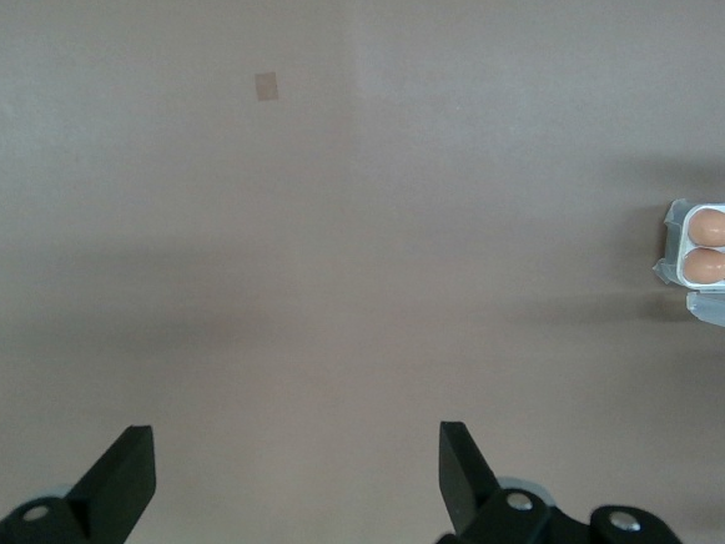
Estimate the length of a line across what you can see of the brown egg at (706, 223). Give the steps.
Real size ≈ 4.2 cm
Edge pixels: (706, 208), (706, 246)
Apparent size = 246 - 208 = 38 px
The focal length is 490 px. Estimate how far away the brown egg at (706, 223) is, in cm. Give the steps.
Distance from the camera = focal length * real size / apparent size = 490 * 4.2 / 38 = 54.2 cm
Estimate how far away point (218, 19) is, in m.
0.53
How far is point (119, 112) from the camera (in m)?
0.54
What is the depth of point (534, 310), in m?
0.59
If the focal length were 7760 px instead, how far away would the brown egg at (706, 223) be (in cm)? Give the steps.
Distance from the camera = focal length * real size / apparent size = 7760 * 4.2 / 38 = 857.7 cm
